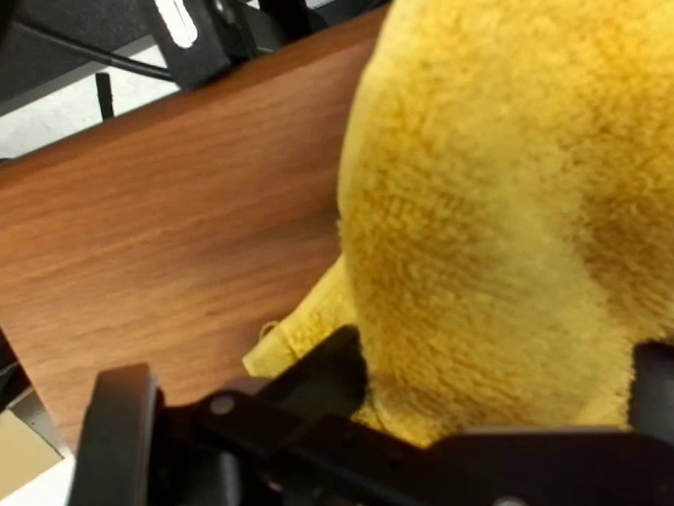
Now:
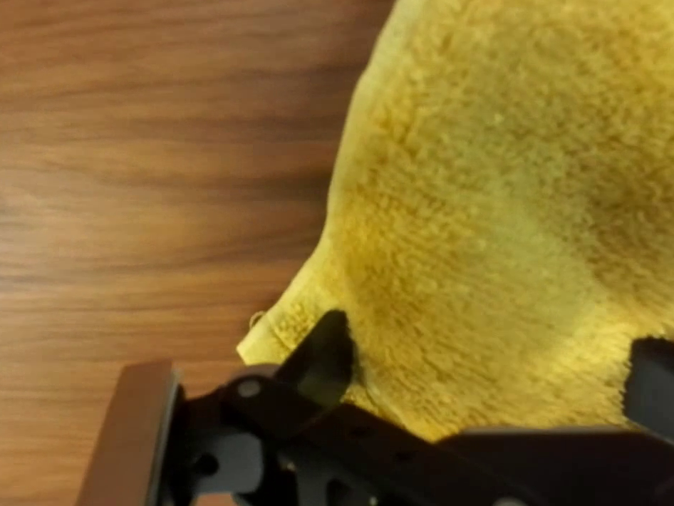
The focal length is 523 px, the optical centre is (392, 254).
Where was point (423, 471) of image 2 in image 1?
on the gripper
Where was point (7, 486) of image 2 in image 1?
out of view
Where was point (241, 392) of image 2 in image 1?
on the gripper
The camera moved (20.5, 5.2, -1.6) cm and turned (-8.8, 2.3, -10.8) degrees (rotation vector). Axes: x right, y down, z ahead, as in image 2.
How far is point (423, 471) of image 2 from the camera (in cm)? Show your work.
Same point in image 1: it moves with the camera, so can't triangulate
Depth ≈ 7.7 cm
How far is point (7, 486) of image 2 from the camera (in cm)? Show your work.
Same point in image 1: out of view, so can't triangulate
Depth ≈ 21.0 cm
